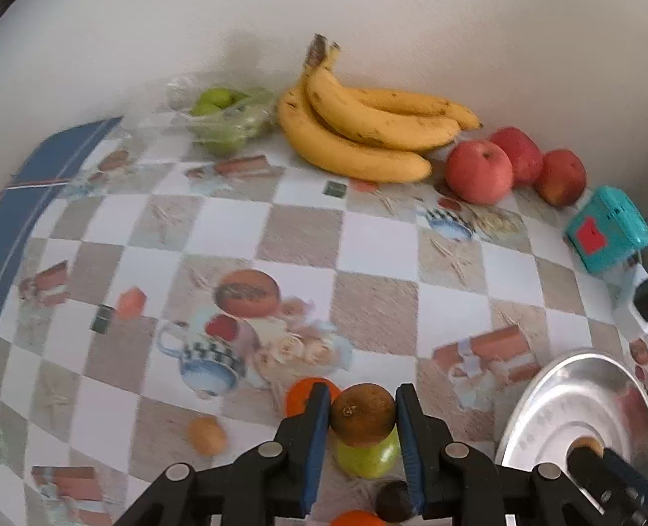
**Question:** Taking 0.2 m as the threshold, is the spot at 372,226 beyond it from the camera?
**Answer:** yes

